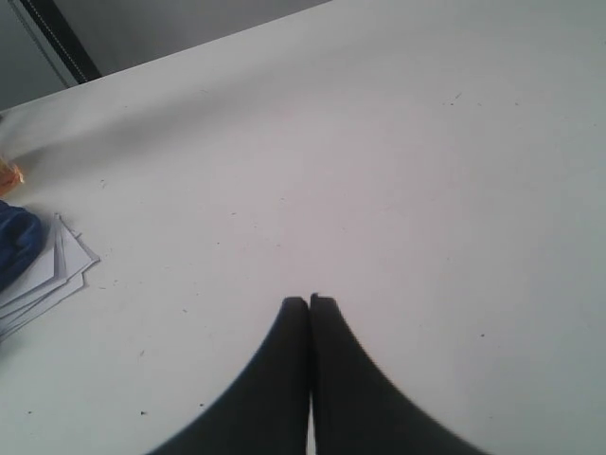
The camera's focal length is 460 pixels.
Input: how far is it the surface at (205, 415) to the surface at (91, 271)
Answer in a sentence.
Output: The distance separating the surface at (205, 415) and the surface at (91, 271) is roughly 0.324m.
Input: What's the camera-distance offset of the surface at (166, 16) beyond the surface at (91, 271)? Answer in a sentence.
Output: Behind the surface at (91, 271), at a greater camera distance, sits the surface at (166, 16), by 0.479m.
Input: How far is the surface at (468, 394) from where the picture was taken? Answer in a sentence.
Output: Seen from the camera, the surface at (468, 394) lies at a depth of 0.213m.
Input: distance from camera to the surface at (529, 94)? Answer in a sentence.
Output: In camera coordinates, the surface at (529, 94) has a depth of 0.371m.
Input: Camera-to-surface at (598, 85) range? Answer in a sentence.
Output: The surface at (598, 85) is at a depth of 0.354m.
